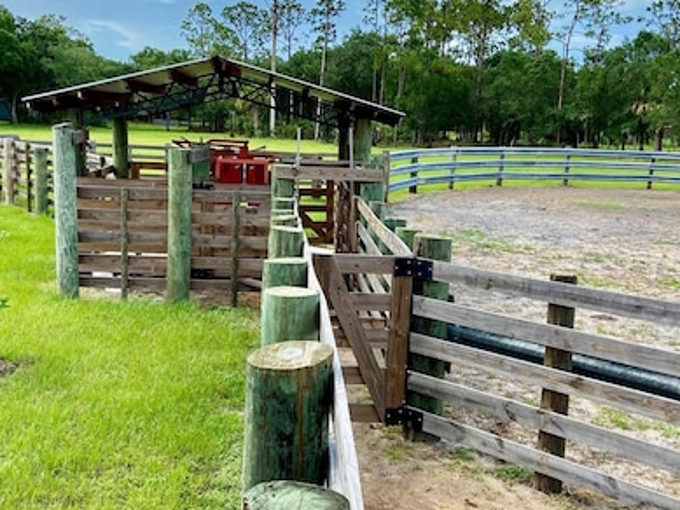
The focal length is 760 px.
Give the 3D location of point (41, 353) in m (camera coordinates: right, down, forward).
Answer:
(-2.46, 0.81, 6.14)

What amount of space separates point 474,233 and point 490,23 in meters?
41.3

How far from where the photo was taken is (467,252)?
1113cm

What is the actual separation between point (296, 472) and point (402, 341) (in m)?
3.02

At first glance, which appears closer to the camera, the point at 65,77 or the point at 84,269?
the point at 84,269

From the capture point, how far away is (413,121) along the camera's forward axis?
170ft

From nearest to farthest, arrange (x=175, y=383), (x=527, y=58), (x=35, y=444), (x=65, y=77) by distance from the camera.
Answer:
1. (x=35, y=444)
2. (x=175, y=383)
3. (x=527, y=58)
4. (x=65, y=77)

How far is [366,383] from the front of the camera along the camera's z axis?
492 centimetres

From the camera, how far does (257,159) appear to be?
12.2 metres

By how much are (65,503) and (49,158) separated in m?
12.3

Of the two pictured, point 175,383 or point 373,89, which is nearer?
point 175,383

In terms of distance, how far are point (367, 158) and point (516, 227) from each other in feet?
13.0

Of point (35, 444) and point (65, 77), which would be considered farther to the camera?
point (65, 77)

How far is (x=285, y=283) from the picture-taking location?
2.68m

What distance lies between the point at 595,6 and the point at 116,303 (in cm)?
5180

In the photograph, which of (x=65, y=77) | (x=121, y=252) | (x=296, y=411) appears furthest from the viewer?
(x=65, y=77)

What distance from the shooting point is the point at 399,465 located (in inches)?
177

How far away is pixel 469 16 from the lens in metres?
49.9

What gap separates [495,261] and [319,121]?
134 inches

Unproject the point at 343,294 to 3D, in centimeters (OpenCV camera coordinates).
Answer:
(2, 25, 478)

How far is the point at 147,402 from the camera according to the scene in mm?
5128

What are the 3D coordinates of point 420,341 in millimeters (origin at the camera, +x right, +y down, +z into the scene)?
(498, 538, 4689)

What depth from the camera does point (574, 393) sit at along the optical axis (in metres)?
3.96
